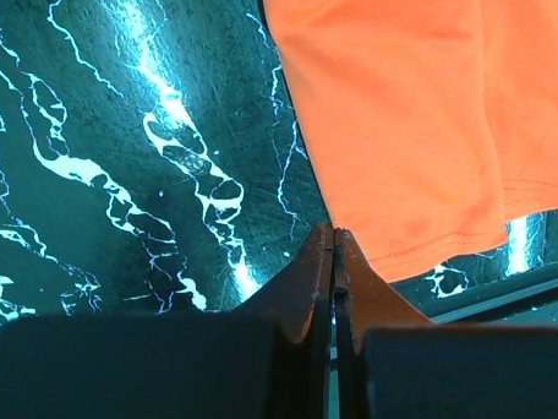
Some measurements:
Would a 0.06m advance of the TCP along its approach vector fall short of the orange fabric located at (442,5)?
yes
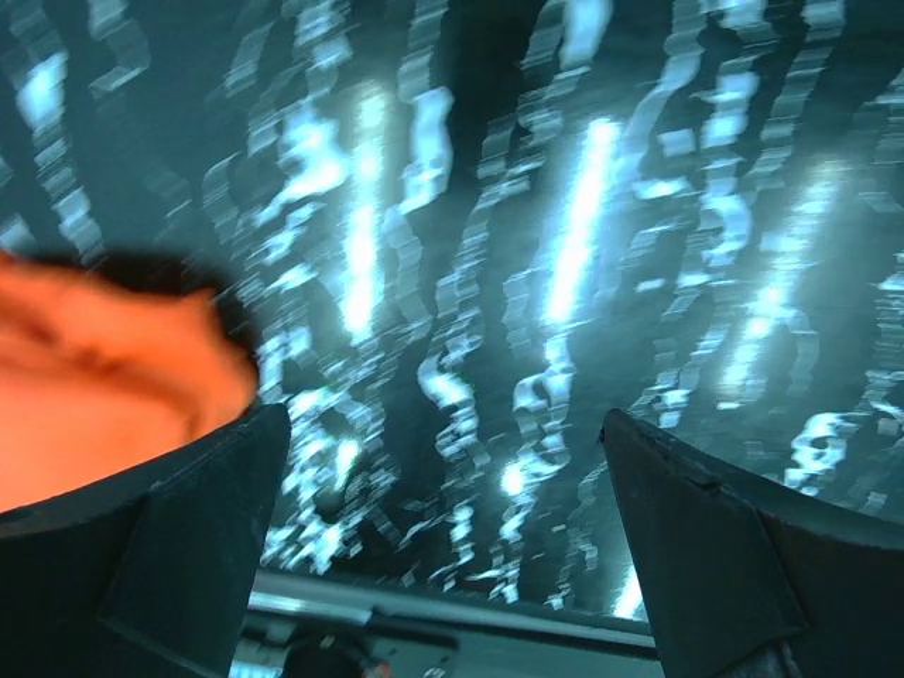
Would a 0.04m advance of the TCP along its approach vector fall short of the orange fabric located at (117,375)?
yes
